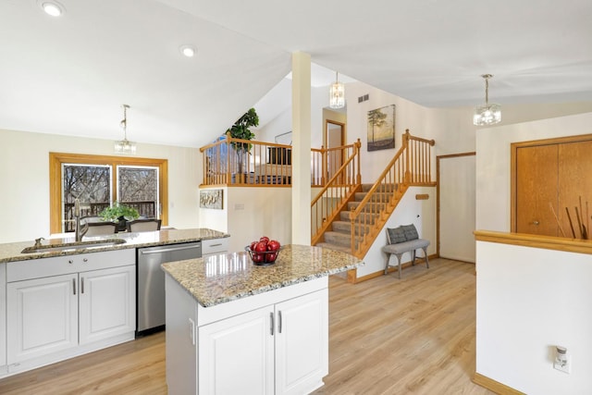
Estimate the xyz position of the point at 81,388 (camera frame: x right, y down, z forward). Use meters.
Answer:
(-1.58, 1.41, 2.06)

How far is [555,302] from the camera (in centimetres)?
181

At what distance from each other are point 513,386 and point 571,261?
0.97 meters

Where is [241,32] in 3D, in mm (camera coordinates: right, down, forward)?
(-492, -1498, 2537)

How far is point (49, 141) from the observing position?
4.89 meters

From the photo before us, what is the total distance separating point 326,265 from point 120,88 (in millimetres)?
3688

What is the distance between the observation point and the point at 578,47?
247 centimetres

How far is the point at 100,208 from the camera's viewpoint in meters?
5.41

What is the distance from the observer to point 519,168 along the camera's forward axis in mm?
4277

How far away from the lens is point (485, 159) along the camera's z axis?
462 centimetres

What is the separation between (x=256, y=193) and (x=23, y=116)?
3751 millimetres

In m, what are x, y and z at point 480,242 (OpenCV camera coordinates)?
(1.42, 0.35, 2.14)

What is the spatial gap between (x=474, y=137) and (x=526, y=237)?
4.46m

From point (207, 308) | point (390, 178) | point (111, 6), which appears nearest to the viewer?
point (207, 308)

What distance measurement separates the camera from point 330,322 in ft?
10.2

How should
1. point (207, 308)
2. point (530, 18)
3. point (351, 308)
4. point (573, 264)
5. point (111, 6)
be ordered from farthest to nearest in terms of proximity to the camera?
point (351, 308) > point (111, 6) > point (530, 18) > point (573, 264) > point (207, 308)

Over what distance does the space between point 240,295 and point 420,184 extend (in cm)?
534

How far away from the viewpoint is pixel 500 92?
3777 mm

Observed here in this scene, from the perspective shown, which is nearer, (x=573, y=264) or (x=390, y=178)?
(x=573, y=264)

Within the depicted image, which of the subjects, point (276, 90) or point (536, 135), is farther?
point (276, 90)

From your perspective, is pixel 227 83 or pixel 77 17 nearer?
pixel 77 17

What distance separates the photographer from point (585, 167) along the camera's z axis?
3.69 meters

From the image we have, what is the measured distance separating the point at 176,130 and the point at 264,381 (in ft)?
16.0
